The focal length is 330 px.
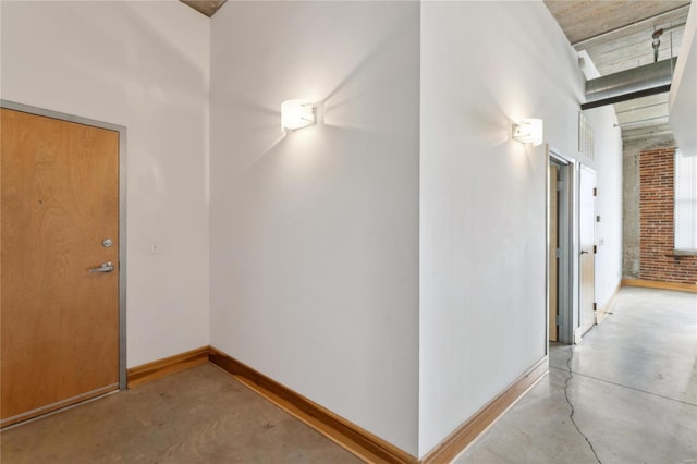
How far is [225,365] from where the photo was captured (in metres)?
2.98

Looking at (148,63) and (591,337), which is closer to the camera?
(148,63)

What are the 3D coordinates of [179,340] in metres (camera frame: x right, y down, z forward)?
(-1.56, 1.00, 3.01)

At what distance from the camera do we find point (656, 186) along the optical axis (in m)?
7.15

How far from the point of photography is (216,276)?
3.16m

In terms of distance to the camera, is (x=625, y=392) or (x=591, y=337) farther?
(x=591, y=337)

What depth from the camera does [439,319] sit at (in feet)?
5.80

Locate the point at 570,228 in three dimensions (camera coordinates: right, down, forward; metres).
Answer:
(2.46, -0.04, 3.63)

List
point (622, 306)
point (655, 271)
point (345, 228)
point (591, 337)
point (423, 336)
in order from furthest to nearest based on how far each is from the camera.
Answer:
point (655, 271) > point (622, 306) > point (591, 337) > point (345, 228) > point (423, 336)

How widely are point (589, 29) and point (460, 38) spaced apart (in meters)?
2.63

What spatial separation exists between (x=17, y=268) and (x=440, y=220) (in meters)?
2.78

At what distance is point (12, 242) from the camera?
2.19 meters

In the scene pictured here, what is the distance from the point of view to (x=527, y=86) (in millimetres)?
2775

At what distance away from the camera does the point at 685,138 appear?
434cm

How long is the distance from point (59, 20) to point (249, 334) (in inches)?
108

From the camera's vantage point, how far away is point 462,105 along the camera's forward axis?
1.94 metres

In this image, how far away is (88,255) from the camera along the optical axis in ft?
8.21

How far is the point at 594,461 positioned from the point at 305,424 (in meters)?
1.71

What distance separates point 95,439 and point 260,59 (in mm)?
2907

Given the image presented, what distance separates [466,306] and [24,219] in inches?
118

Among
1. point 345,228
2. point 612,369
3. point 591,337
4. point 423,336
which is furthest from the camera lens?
point 591,337

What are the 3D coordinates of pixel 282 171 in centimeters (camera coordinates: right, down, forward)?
(-49, -45, 243)

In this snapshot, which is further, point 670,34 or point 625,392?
point 670,34
